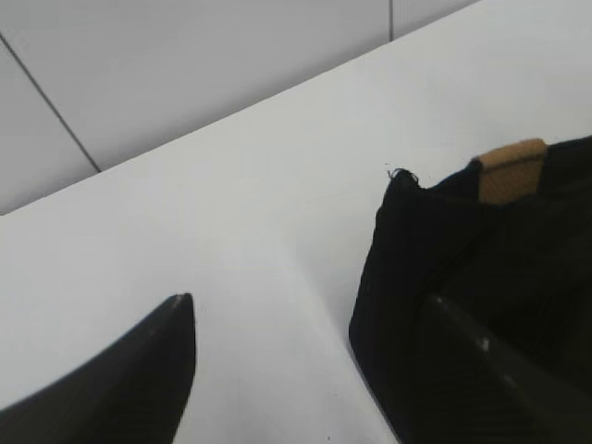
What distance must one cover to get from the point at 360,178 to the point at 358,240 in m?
0.063

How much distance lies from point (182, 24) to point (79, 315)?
257mm

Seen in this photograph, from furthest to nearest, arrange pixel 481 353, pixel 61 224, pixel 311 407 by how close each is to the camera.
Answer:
pixel 61 224 > pixel 311 407 > pixel 481 353

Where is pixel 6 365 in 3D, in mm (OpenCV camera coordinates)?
(-183, 98, 286)

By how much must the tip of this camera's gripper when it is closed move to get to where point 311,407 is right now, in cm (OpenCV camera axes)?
(0.5, 7.8, 13.5)

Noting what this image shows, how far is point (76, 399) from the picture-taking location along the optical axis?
0.072 metres

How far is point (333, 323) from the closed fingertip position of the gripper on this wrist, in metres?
0.172

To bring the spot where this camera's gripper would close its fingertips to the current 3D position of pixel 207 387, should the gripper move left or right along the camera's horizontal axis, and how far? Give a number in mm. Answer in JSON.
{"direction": "left", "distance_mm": 55}

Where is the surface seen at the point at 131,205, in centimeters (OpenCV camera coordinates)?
(-13.3, -0.3, 36.4)

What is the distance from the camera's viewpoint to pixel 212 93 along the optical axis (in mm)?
453

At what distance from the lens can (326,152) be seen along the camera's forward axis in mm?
390

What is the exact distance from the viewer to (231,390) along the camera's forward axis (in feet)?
0.862

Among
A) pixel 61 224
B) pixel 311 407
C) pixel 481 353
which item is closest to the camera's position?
pixel 481 353

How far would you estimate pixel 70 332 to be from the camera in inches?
11.67

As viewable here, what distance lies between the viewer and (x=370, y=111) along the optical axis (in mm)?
420

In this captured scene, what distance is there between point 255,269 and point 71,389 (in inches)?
9.48

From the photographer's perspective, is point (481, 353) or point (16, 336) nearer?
point (481, 353)

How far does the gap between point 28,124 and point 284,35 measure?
0.247 metres

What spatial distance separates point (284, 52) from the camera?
1.506 feet

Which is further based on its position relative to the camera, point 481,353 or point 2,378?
point 2,378

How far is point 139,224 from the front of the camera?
0.350 metres

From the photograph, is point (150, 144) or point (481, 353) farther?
point (150, 144)

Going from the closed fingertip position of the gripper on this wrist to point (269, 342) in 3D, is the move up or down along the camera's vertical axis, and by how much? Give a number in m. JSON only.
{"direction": "down", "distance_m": 0.050}

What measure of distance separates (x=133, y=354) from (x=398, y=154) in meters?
0.324

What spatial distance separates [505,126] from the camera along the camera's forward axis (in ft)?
1.281

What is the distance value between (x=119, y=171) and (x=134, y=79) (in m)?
0.090

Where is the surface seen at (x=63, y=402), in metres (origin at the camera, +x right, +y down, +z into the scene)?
(-0.036, 0.030, 0.071)
